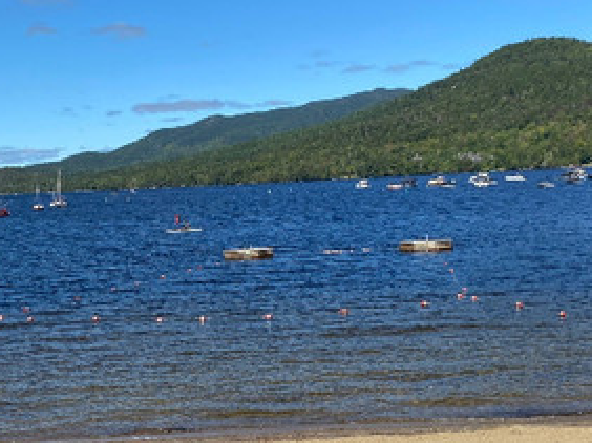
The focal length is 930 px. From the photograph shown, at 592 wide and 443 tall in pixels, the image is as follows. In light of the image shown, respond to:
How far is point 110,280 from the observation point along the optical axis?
141 feet

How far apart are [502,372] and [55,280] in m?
30.7

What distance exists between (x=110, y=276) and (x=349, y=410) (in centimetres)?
3178

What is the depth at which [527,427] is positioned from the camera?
508 inches

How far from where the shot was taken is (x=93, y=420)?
1541cm

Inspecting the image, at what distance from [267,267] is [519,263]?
11.9m

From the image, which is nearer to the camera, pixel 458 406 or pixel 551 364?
pixel 458 406

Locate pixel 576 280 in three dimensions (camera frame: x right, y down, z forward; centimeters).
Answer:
(1031, 221, 3498)

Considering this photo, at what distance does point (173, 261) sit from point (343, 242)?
44.7ft

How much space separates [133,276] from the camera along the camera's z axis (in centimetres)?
4447

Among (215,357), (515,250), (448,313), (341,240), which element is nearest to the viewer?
(215,357)

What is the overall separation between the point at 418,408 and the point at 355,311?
506 inches

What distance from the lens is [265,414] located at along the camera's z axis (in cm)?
1534

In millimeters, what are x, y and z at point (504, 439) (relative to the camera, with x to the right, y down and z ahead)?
(2592, 2726, 11612)

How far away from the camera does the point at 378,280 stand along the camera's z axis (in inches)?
1487

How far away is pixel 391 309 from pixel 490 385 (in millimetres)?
11342

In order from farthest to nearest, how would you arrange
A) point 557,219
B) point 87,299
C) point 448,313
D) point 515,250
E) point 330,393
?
point 557,219 > point 515,250 > point 87,299 > point 448,313 > point 330,393

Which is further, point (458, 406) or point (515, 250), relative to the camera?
point (515, 250)

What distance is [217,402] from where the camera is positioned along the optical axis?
16447 millimetres

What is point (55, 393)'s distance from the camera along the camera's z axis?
17.7m

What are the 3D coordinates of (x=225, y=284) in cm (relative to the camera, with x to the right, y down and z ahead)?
(-294, 264, 3846)

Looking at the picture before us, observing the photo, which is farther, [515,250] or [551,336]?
[515,250]

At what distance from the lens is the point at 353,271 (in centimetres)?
4191
